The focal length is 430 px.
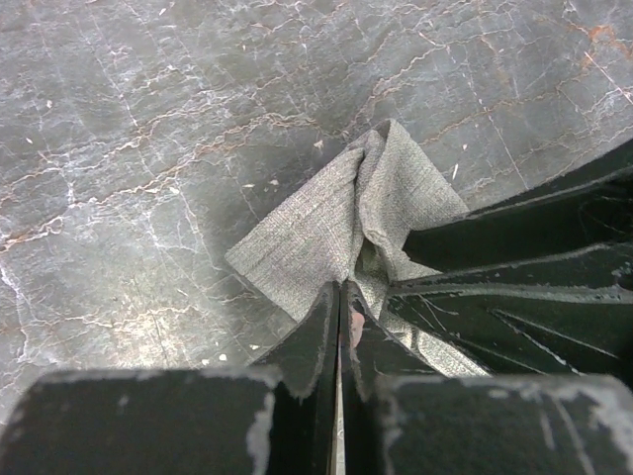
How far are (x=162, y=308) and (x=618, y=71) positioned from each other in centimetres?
26.3

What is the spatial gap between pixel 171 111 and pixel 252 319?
0.303ft

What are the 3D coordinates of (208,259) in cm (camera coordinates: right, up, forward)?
(-4.5, -0.9, 18.2)

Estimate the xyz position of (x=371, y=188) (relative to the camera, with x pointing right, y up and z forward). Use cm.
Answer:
(2.1, 1.9, 16.4)

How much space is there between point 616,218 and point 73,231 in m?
0.189

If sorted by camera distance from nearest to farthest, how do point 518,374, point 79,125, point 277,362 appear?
point 277,362, point 518,374, point 79,125

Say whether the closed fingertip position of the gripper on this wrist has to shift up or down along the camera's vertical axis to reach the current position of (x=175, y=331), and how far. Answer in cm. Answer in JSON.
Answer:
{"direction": "down", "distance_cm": 1.9}

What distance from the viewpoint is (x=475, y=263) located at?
0.508 feet

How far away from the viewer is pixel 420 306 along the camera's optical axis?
13.9cm

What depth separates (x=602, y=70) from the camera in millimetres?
221

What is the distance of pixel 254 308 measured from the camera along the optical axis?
18.6cm

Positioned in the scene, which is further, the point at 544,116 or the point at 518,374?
the point at 544,116

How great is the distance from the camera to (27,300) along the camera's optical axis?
0.554ft

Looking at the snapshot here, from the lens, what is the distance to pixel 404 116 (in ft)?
0.650

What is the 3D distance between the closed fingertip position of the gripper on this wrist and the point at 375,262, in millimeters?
25

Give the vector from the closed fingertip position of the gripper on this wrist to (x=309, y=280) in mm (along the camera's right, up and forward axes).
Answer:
(-11, 3, 9)

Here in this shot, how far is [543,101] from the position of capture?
214 mm

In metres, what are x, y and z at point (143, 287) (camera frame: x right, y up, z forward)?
(-0.069, -0.020, 0.177)

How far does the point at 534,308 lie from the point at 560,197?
0.116ft

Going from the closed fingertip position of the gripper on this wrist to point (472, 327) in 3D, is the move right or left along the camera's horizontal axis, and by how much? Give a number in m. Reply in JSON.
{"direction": "right", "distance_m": 0.041}

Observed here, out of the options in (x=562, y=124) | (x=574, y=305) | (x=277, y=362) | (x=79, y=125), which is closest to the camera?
(x=277, y=362)

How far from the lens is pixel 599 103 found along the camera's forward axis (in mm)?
221

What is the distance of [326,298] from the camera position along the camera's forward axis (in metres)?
0.126

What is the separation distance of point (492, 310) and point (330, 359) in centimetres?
6.3

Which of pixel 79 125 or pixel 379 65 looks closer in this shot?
pixel 79 125

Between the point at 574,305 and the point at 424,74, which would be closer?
the point at 574,305

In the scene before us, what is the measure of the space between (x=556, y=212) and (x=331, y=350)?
0.282 ft
